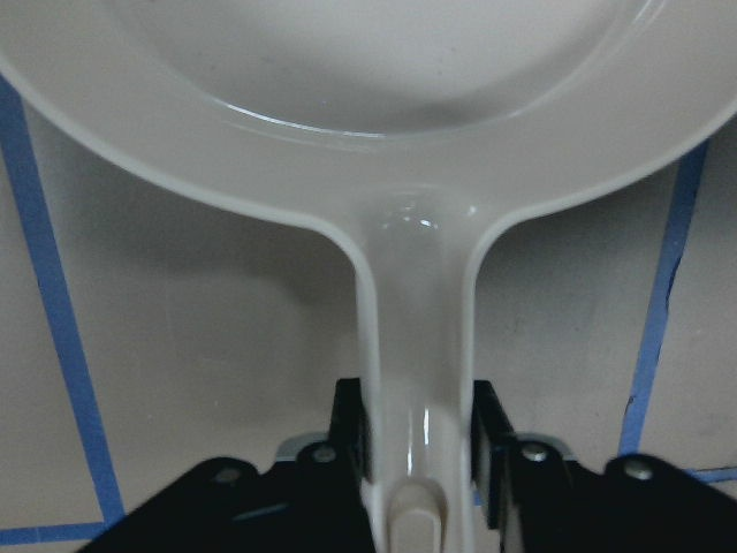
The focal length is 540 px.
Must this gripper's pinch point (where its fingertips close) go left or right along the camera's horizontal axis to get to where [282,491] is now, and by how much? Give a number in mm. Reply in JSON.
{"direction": "left", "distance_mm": 29}

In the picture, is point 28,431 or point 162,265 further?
point 28,431

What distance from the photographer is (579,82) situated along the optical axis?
7.52 inches

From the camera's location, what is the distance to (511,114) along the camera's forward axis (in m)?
0.196

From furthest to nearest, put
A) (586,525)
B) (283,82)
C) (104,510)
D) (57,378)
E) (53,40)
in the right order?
1. (104,510)
2. (57,378)
3. (283,82)
4. (53,40)
5. (586,525)

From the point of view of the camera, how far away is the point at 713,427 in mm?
255

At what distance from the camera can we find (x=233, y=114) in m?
0.186

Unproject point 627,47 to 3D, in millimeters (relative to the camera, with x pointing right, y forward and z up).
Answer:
(85, 184, 78)

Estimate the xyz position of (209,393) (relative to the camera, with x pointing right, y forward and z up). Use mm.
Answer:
(-69, 220, -48)

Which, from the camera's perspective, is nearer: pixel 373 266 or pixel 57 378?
pixel 373 266

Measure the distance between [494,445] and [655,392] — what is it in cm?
15.8

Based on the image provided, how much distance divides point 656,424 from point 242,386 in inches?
7.46

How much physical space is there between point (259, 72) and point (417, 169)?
63mm

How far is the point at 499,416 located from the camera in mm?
130

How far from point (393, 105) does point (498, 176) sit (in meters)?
0.049

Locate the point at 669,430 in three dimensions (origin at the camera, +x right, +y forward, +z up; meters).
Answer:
(0.137, 0.253, -0.073)

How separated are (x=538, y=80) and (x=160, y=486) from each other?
0.744 feet

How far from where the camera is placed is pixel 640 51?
0.590 feet

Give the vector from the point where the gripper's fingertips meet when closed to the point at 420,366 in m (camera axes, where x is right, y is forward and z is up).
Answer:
(0.001, 0.001, 0.012)

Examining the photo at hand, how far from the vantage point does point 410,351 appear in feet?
0.523

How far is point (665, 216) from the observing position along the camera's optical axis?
0.211 meters

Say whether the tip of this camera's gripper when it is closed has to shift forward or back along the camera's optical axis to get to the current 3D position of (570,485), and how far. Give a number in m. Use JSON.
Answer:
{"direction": "back", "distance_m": 0.062}

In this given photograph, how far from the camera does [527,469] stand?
10.4 centimetres

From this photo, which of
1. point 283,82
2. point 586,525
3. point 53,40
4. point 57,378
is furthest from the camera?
point 57,378

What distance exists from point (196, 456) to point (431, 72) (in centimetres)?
18.3

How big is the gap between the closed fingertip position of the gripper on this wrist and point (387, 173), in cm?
7.5

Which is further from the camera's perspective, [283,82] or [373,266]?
[283,82]
